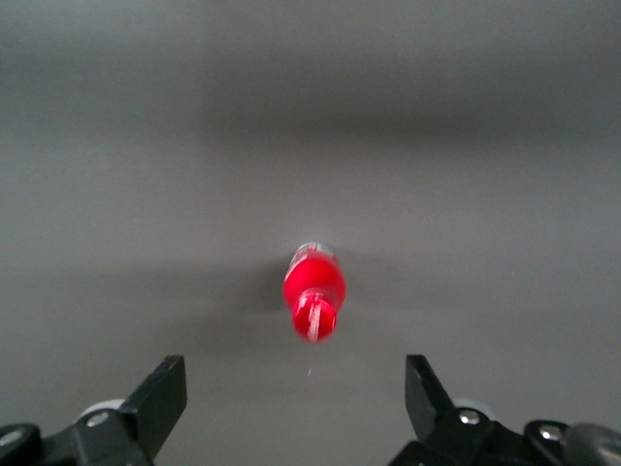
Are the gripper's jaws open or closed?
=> The gripper's jaws are open, with a wide gap between them.
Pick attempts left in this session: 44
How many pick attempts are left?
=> 44 pick attempts.
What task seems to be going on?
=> The gripper seems to be getting into position to pick up the small red object.
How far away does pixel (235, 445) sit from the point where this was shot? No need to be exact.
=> About 427 mm.
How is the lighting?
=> Dim, with soft shadows.
